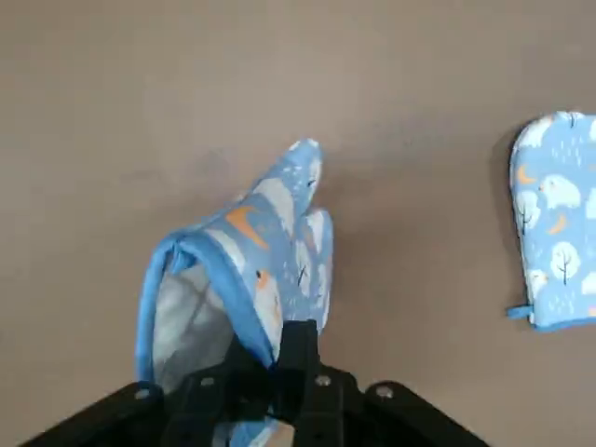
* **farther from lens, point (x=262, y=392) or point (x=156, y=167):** Point (x=156, y=167)
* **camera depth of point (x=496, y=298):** 45.5 cm
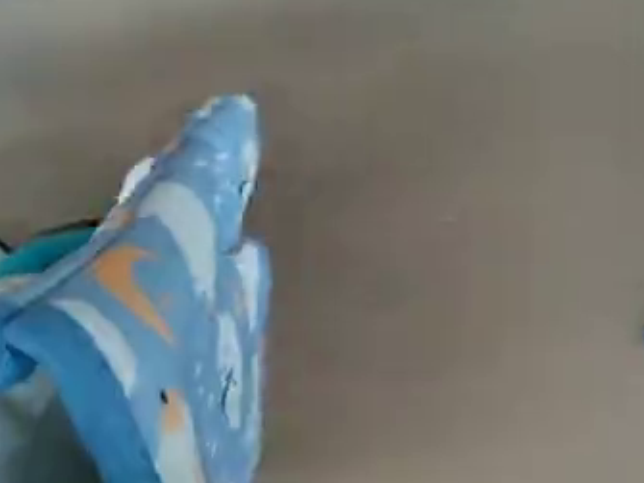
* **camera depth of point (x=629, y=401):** 47.8 cm
